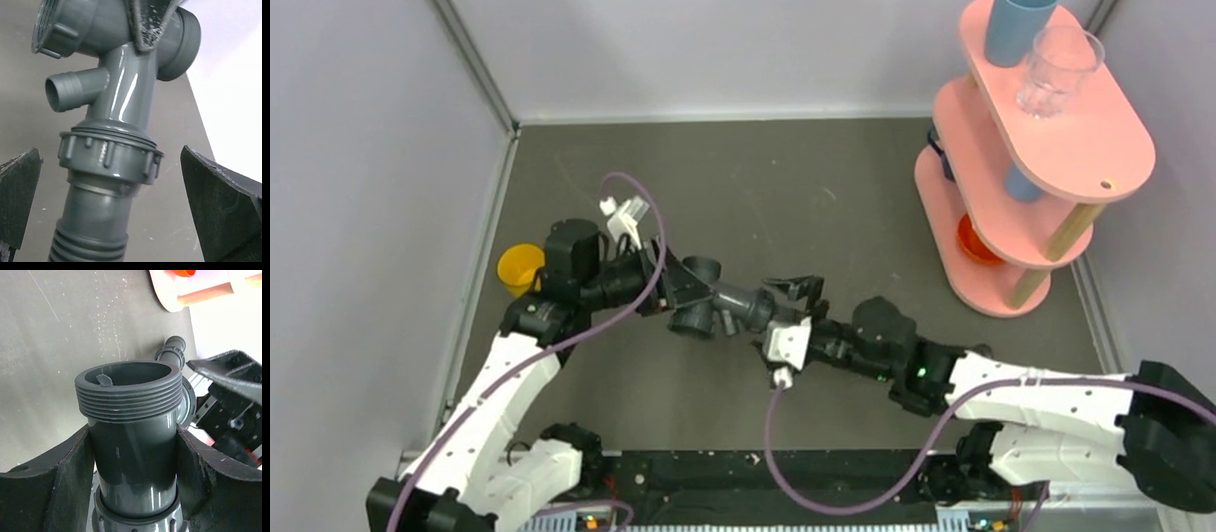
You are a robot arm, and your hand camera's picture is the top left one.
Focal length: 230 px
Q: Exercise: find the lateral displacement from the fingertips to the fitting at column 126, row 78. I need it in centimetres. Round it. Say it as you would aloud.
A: Right: one centimetre
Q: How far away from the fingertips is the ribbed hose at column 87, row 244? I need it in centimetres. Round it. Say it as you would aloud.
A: Five centimetres
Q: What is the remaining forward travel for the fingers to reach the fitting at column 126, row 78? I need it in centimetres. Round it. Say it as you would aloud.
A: Three centimetres
